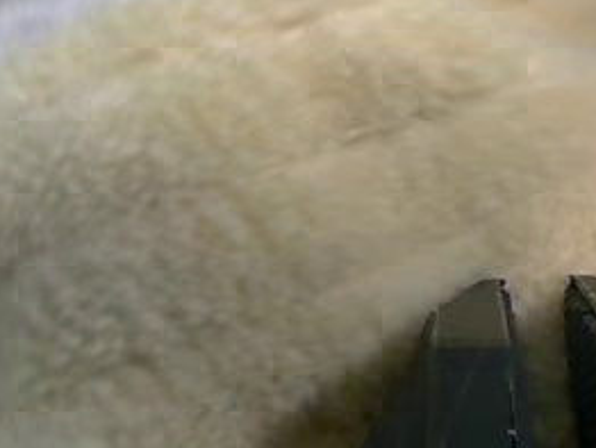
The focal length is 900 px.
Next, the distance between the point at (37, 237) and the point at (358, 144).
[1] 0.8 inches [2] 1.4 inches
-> [2]
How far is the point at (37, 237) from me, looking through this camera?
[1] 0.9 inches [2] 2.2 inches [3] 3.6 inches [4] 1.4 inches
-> [3]
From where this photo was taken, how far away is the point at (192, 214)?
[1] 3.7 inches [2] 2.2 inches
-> [1]
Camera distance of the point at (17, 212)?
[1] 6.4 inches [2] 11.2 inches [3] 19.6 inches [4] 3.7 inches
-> [4]
